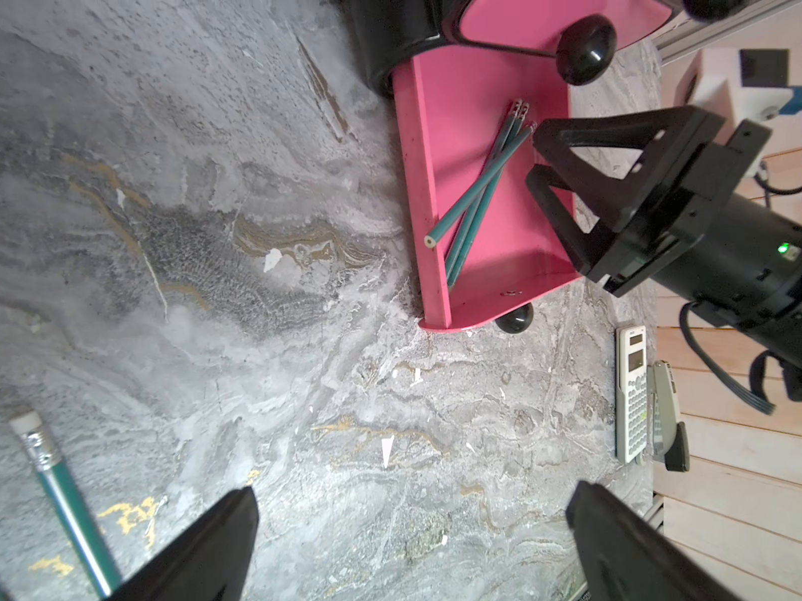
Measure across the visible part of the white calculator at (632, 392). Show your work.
Real size ≈ 16.8 cm
Edge pixels: (632, 326), (632, 458)
Size in pixels = 458 - 326 = 132 px
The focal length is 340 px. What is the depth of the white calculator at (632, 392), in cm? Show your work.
Distance = focal length · real size / size in pixels = 340 · 16.8 / 132 = 43.3 cm
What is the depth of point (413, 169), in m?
0.196
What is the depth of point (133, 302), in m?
0.138
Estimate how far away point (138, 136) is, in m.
0.138
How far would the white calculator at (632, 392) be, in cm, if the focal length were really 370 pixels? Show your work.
Distance = focal length · real size / size in pixels = 370 · 16.8 / 132 = 47.1 cm
